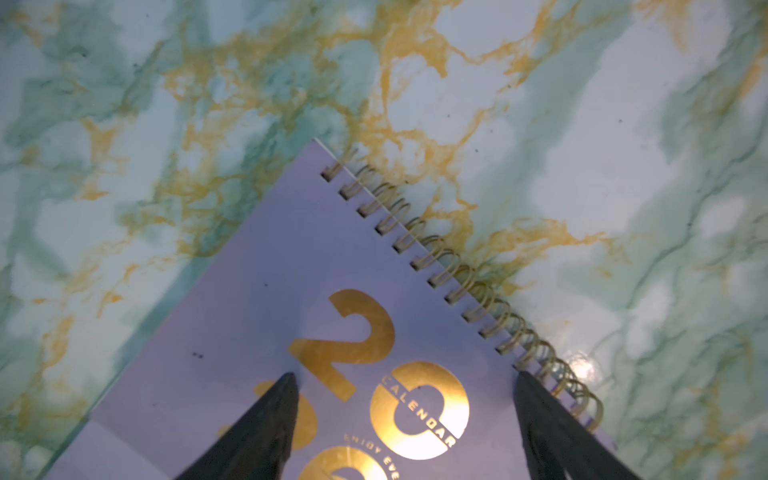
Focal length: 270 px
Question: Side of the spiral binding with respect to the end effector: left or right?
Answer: right

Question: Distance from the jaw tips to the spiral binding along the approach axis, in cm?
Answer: ~1.4 centimetres

